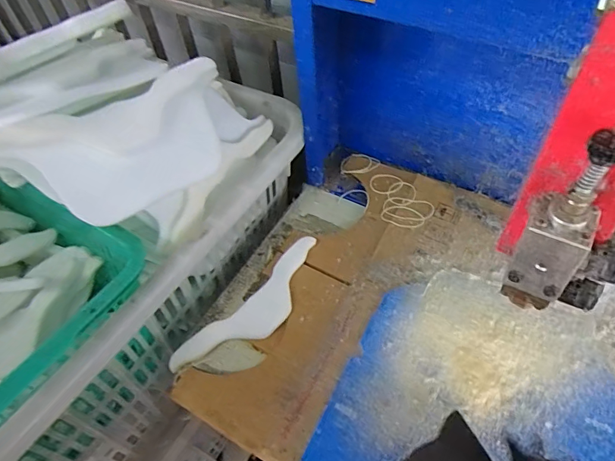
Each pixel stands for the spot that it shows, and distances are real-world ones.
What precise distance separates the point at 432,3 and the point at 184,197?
35.9 cm

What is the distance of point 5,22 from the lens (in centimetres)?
119.9

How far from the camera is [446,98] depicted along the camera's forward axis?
598 mm

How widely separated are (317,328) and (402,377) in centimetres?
12.2

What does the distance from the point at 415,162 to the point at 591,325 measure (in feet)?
1.123

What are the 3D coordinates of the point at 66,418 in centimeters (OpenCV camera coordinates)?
(-27.8, 21.7, 49.7)

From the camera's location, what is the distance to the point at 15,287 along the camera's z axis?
1.772 feet

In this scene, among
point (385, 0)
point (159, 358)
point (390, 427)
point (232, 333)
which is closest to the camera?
point (385, 0)

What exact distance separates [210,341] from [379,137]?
418mm

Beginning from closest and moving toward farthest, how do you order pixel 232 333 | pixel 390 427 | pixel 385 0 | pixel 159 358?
pixel 385 0, pixel 390 427, pixel 232 333, pixel 159 358

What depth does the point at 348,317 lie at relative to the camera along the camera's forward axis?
1.835 ft

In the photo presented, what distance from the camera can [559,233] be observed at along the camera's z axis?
247 mm

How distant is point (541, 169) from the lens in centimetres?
25.6

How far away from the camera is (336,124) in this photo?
70.1 centimetres

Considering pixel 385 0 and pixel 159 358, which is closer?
pixel 385 0

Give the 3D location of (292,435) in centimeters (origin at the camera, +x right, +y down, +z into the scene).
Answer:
(-1.6, 23.1, 47.9)

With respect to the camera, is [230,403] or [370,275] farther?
[370,275]

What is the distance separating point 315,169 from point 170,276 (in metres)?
0.307

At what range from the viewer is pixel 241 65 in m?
0.832

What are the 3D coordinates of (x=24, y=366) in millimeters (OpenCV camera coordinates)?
(-254, 122, 385)

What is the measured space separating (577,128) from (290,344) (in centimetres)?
41.6

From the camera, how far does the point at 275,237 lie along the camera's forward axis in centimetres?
66.3

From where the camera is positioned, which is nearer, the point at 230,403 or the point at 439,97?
the point at 230,403
